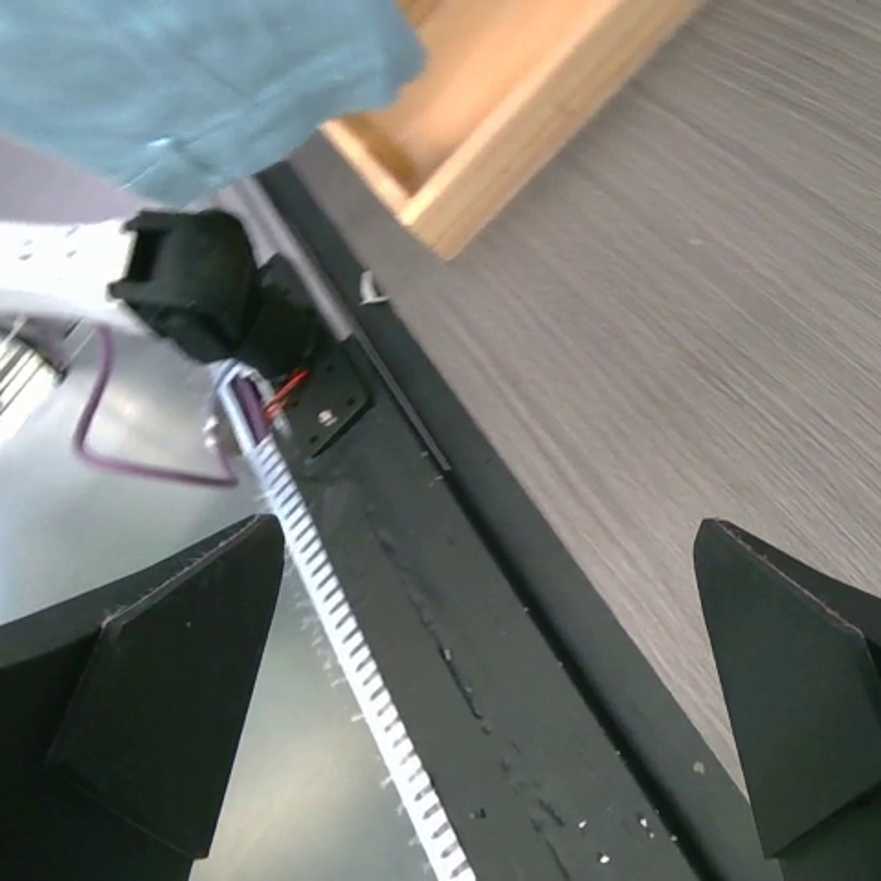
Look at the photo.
Prompt: Does aligning the hand with the cloth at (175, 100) involve moving right?
Options: Yes | No
Response: No

Prompt: Along the gripper's pointing direction, would the cloth lie beyond a 15 cm advance?
Options: Yes | No
Response: Yes

